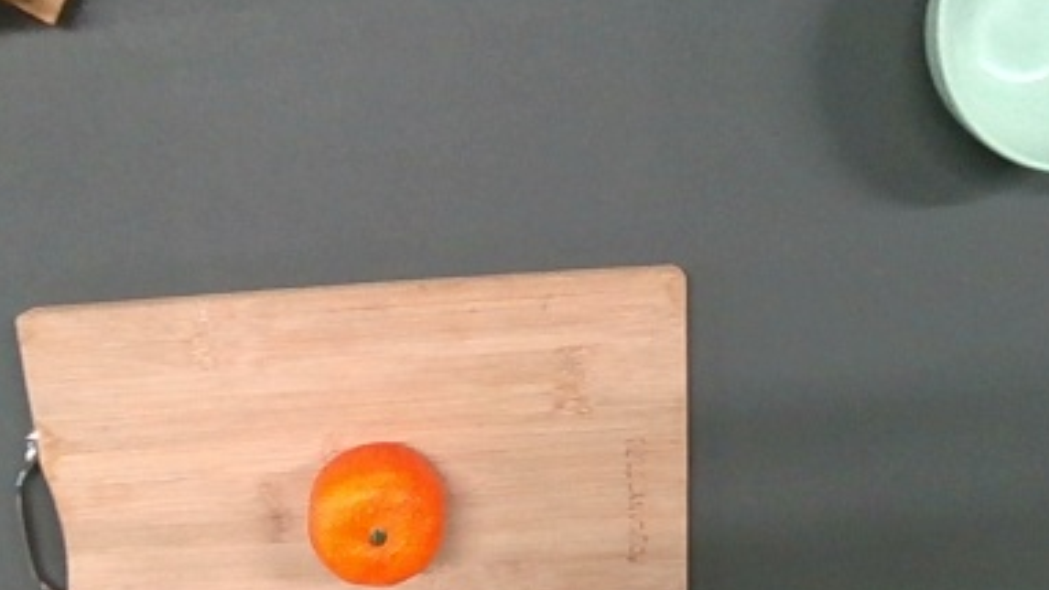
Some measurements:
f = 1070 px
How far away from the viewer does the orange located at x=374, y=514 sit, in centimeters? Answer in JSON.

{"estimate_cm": 50}

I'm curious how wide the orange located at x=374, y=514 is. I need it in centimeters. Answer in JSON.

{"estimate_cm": 7}

